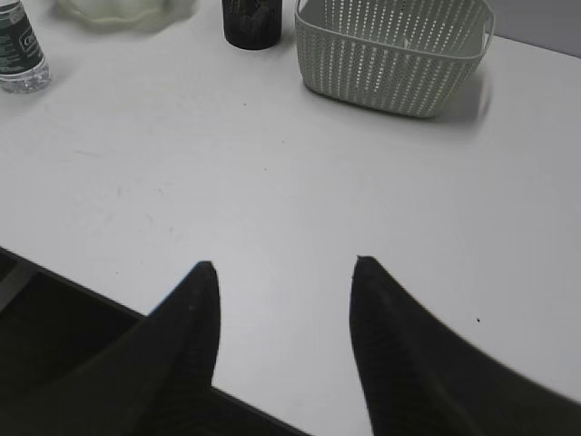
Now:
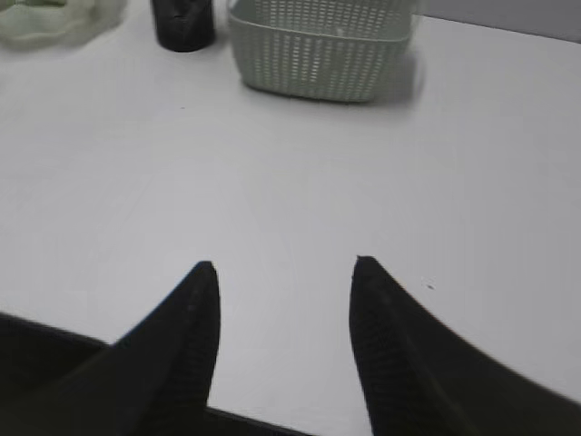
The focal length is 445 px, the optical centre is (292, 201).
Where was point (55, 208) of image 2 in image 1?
[112, 187]
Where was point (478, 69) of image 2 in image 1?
[549, 96]
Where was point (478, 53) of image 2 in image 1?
[550, 79]
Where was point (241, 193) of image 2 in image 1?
[289, 194]
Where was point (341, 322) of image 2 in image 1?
hidden
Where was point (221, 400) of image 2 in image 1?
[247, 398]
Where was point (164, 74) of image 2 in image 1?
[228, 70]
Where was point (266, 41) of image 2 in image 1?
[331, 46]
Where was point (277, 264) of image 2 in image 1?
[317, 271]
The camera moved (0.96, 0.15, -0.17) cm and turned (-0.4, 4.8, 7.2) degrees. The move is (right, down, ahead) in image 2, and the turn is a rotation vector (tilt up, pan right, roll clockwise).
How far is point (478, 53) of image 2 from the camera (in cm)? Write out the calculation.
In image 1: (550, 79)
Lens distortion: small
Corrected for the turn = (550, 79) rotated by (0.4, -4.8, -7.2) degrees = (486, 53)
Disparity in x = 486 - 478 = 8 px, too small to triangulate
Depth ≈ 60.2 cm
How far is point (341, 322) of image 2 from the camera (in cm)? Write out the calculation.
In image 1: hidden, so can't triangulate
Depth ≈ 35.4 cm
